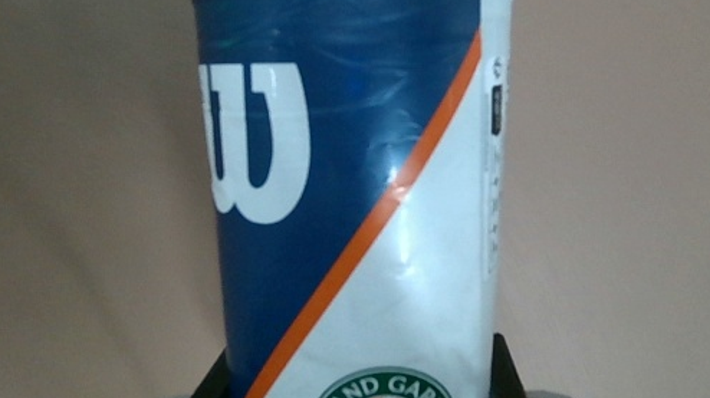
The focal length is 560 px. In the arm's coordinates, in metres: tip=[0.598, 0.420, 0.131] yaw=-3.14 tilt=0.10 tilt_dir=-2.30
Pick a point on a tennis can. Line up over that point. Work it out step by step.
Tennis can: at (351, 213)
Going straight down, the gripper lands at: (367, 358)
Gap right in the image ≈ -0.003 m
Gap up in the image ≈ 0.051 m
Image right, in the arm's axes = (cos(yaw), sin(yaw)) = (cos(-3.14), sin(-3.14)) = (-1.000, -0.002)
Image up, in the arm's axes = (-sin(yaw), cos(yaw)) = (0.002, -1.000)
Move = gap right * image right + gap up * image up = -0.003 * (-1.000, -0.002) + 0.051 * (0.002, -1.000) = (0.003, -0.051) m
New position = tip + move = (0.598, 0.420) + (0.003, -0.051) = (0.601, 0.369) m
Length of the move = sqrt(0.003^2 + (-0.051)^2) = 0.051 m
Lined up to begin with (within 0.02 m)? 0.051 >= 0.02, so no
